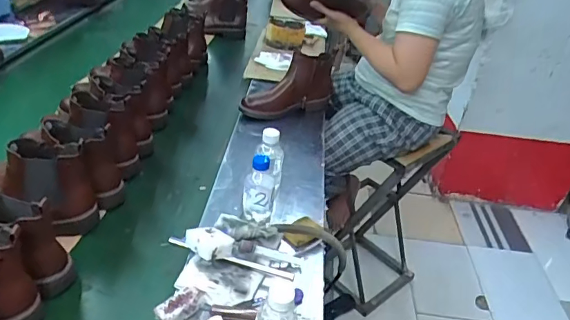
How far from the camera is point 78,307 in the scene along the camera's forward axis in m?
0.71

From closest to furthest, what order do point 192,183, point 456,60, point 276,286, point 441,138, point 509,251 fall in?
point 276,286 → point 192,183 → point 456,60 → point 441,138 → point 509,251

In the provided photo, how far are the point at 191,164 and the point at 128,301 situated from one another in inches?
14.24

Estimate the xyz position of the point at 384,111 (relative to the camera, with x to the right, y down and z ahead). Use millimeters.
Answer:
(274, -135, 1234)

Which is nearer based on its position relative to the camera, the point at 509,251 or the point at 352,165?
the point at 352,165

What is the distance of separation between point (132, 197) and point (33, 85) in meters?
0.84

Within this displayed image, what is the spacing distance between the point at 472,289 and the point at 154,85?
5.004 ft

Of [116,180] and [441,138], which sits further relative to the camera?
[441,138]

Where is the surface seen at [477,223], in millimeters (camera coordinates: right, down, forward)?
(963, 315, 2225)

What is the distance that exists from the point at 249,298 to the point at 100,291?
25.2 cm

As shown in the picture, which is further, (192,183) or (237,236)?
(192,183)

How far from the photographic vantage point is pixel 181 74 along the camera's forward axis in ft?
4.49

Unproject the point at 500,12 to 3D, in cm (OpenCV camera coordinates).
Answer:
(84.6, -57.8, 174.9)

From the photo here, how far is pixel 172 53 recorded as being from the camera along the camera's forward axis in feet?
4.35

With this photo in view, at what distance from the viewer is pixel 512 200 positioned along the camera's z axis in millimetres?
2412

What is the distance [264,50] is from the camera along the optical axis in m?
1.60

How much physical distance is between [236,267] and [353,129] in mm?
646

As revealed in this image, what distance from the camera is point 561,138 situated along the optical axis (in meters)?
2.27

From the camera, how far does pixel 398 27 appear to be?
112.5 cm

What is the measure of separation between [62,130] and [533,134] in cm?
219.0

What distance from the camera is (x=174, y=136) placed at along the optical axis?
1.14 m

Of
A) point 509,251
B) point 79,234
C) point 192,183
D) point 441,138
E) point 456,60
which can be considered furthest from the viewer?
point 509,251

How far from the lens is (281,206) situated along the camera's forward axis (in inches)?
34.93
